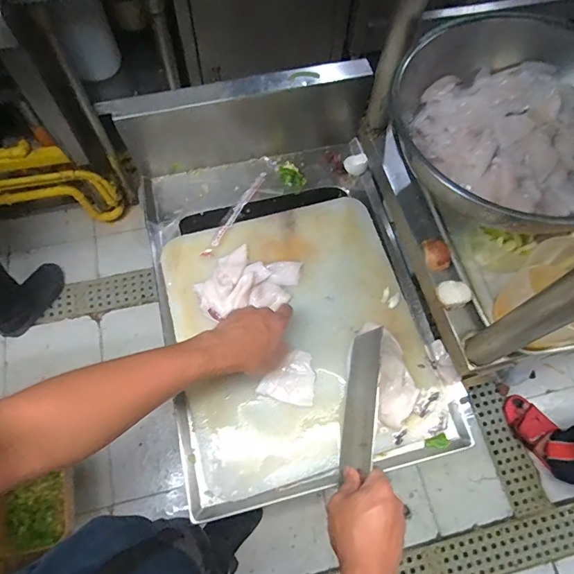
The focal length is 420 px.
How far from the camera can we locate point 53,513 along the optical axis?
102.6 centimetres

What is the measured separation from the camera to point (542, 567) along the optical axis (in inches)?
47.23

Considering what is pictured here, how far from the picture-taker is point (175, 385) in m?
0.443

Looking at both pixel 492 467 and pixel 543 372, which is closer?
pixel 492 467

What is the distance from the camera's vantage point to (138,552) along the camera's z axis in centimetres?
49.0

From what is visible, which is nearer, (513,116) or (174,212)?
(513,116)

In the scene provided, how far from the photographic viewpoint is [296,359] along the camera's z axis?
60.8cm

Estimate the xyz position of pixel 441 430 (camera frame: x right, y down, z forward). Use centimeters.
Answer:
(20.9, 19.4, 57.4)

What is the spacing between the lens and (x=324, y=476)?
0.561 m

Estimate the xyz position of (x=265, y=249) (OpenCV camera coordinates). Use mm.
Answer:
(-33, -60, 671)

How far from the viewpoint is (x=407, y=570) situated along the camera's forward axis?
1179 mm

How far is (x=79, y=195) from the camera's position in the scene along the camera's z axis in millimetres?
1397

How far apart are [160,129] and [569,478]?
53.09 inches

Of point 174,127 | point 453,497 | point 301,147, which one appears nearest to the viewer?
point 174,127

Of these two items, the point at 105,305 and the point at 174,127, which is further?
the point at 105,305

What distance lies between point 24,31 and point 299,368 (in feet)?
3.088

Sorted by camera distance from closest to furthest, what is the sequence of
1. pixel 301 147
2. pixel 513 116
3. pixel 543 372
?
pixel 513 116 < pixel 301 147 < pixel 543 372

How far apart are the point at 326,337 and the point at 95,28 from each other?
0.960 metres

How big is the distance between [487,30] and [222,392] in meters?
0.581

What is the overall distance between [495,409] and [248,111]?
119.0 cm

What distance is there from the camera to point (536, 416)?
1.309 metres

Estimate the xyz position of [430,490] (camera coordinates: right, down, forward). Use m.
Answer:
(0.430, 0.611, 1.272)

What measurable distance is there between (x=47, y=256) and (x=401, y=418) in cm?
137.9
